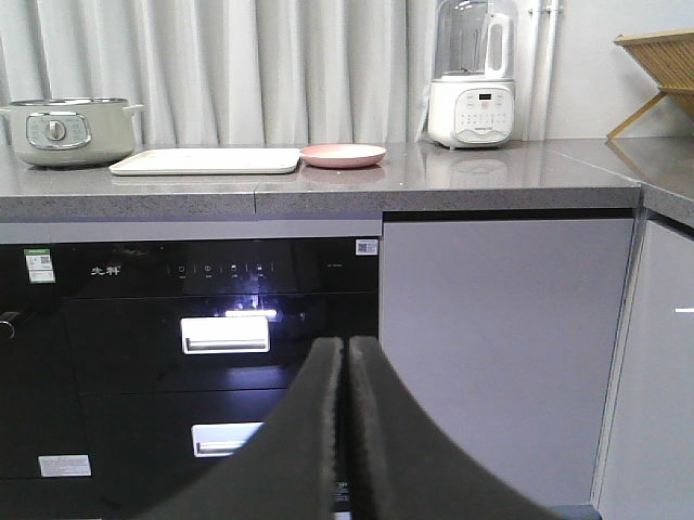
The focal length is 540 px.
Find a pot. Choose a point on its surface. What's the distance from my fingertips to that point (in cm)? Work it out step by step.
Where the fingertips would meet: at (348, 377), depth ≈ 12.0 cm
Pot: at (71, 130), depth ≈ 111.1 cm
Ahead = object depth − fingertip depth = 111.1 − 12.0 = 99.1 cm
Right of the fingertips ≈ -56.9 cm
Down from the fingertips ≈ -26.2 cm
Distance = √(ahead² + right² + down²) = √(99.1² + (-56.9)² + (-26.2)²) = 117.2 cm
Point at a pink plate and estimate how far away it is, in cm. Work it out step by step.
Location: (374, 154)
Edges: (300, 156), (383, 156)
Size in pixels = 383 − 300 = 83 px
Actual size ≈ 17.7 cm
Depth = focal length × actual size ÷ size in pixels = 540 × 17.7 ÷ 83 = 115.2 cm
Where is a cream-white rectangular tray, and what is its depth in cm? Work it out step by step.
Location: (150, 161)
Edges: (119, 161), (297, 161)
Size in pixels = 297 − 119 = 178 px
Actual size ≈ 38.3 cm
Depth = focal length × actual size ÷ size in pixels = 540 × 38.3 ÷ 178 = 116.2 cm
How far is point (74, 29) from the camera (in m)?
1.45
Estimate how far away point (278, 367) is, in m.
1.07
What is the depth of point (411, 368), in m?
1.07
